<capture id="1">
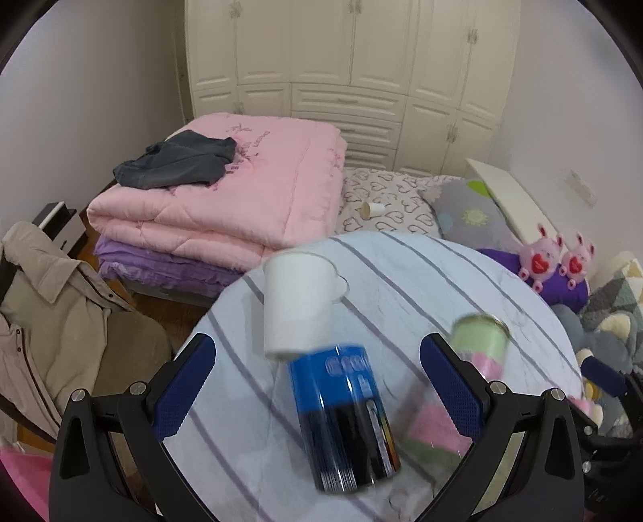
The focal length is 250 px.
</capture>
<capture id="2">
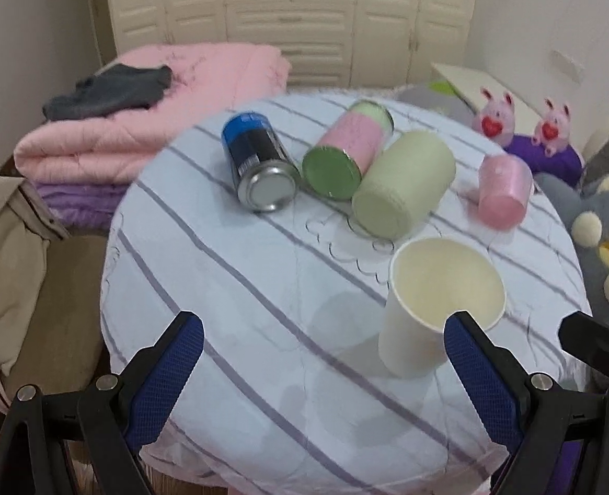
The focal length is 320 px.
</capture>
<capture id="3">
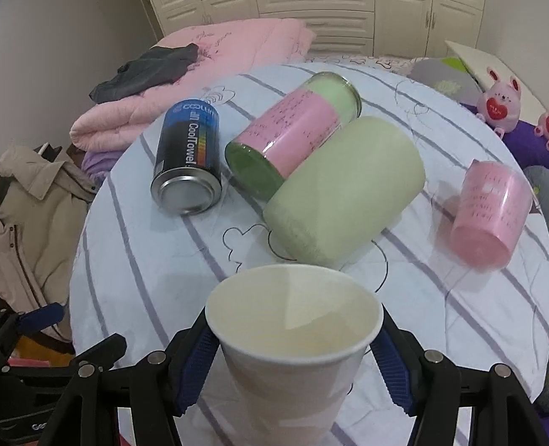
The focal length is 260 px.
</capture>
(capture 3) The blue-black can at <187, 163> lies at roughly 7.8 in from the camera.
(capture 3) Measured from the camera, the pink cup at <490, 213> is 5.3 in away.
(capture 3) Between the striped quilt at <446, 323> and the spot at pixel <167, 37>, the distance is 68.9 in.
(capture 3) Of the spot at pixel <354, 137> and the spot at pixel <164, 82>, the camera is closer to the spot at pixel <354, 137>.
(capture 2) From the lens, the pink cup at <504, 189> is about 11.2 in away.
